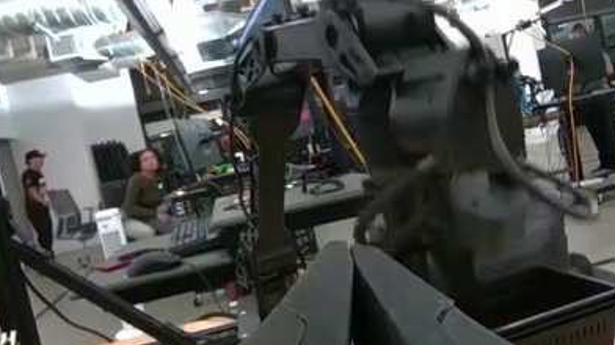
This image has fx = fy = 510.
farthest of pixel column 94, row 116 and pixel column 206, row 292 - pixel column 94, row 116
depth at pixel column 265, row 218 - 2 feet
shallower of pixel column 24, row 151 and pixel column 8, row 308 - pixel column 8, row 308
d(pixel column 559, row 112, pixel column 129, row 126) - 12 feet
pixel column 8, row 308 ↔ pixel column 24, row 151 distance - 14 feet
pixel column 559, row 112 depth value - 14 feet
